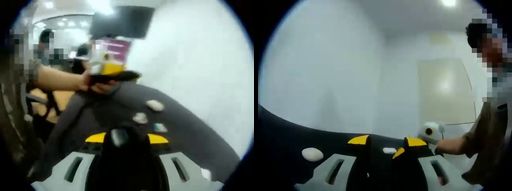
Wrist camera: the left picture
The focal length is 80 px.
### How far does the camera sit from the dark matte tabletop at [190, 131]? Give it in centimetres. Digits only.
22.2

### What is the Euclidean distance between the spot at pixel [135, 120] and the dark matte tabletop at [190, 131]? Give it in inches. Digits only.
8.7

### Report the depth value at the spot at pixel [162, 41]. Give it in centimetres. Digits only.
84.8

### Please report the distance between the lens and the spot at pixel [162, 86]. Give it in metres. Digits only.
0.836

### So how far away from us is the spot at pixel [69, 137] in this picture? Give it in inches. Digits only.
3.9

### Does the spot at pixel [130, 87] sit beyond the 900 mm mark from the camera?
no

